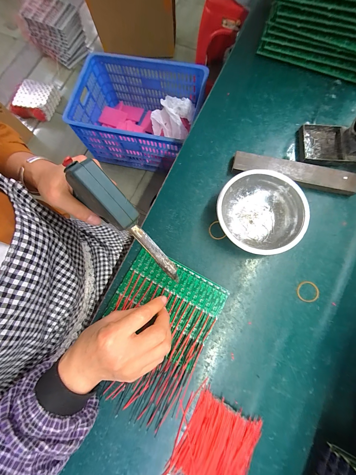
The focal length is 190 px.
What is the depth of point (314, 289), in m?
0.289
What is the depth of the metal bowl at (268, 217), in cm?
30.1
